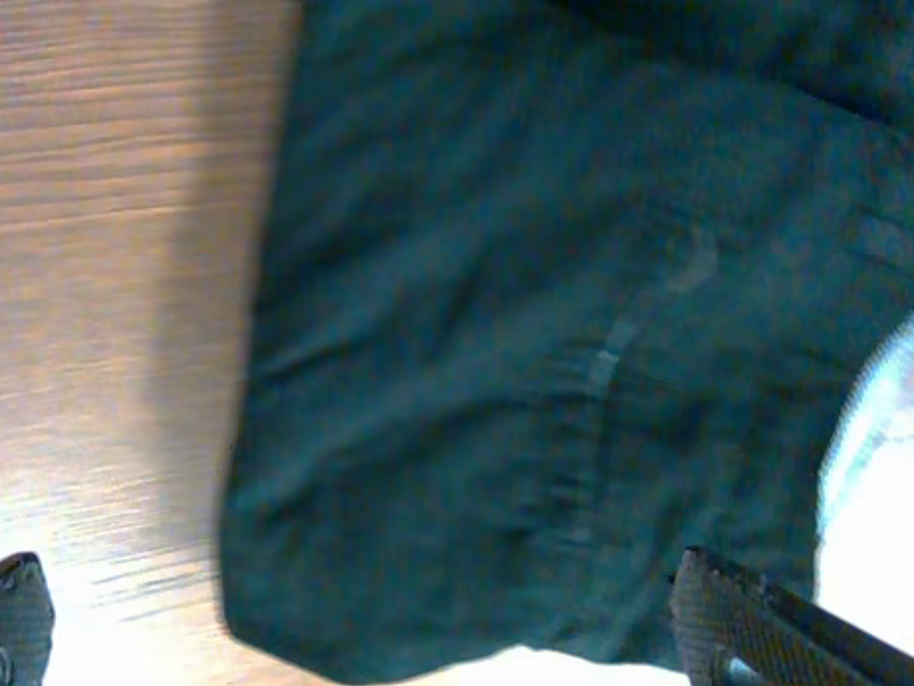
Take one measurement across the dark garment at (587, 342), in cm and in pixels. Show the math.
Real size ≈ 25.6 cm
Edges: (252, 342), (881, 342)
Size in pixels = 881 - 252 = 629 px
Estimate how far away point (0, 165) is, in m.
0.230
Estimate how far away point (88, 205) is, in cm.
23.7
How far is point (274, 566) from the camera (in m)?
0.246
